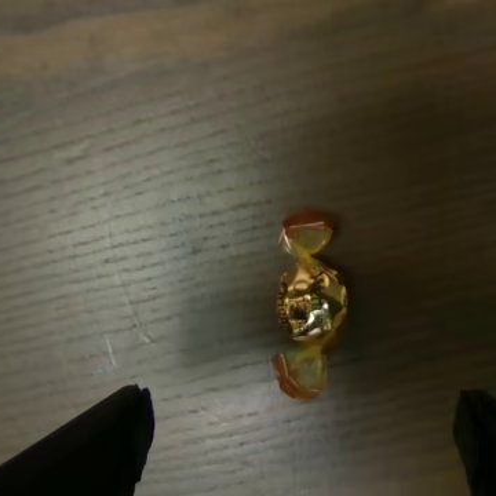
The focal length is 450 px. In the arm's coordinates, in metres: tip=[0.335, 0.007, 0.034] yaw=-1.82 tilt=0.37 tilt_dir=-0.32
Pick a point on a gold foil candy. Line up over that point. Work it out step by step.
Gold foil candy: at (312, 303)
Spot straight below the gripper: (307, 339)
Gap right in the image ≈ 0.001 m
Gap up in the image ≈ 0.012 m
Image right, in the arm's axes = (cos(yaw), sin(yaw)) = (cos(-1.82), sin(-1.82)) = (-0.247, -0.969)
Image up, in the arm's axes = (-sin(yaw), cos(yaw)) = (0.969, -0.247)
Move = gap right × image right + gap up × image up = 0.001 × (-0.247, -0.969) + 0.012 × (0.969, -0.247) = (0.011, -0.004) m
Target = tip + move = (0.335, 0.007) + (0.011, -0.004) = (0.346, 0.003) m
Distance to move = √(0.011² + (-0.004)²) = 0.012 m
Already lined up (within 0.02 m)? 0.012 < 0.02, so yes
